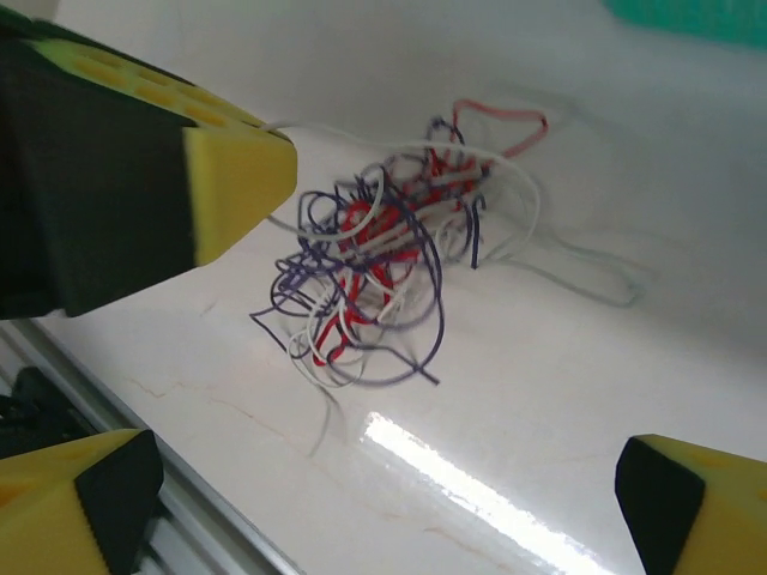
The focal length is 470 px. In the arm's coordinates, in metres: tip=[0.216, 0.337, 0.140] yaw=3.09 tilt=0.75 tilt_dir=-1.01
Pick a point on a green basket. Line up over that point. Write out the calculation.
Green basket: pixel (734, 20)
Going straight down, the gripper lands at: (524, 397)
Offset right in the image ≈ 0.077 m
Offset up in the image ≈ 0.128 m
Image right, in the arm's axes = (cos(yaw), sin(yaw)) = (cos(3.09), sin(3.09)) = (-0.999, 0.052)
Image up, in the arm's axes = (-sin(yaw), cos(yaw)) = (-0.052, -0.999)
Move = offset right · image right + offset up · image up = 0.077 · (-0.999, 0.052) + 0.128 · (-0.052, -0.999) = (-0.084, -0.124) m
New position = tip + move = (0.216, 0.337) + (-0.084, -0.124) = (0.132, 0.213) m
Distance to move = √((-0.084)² + (-0.124)²) = 0.150 m
Already lined up (within 0.02 m)? 0.150 ≥ 0.02, so no
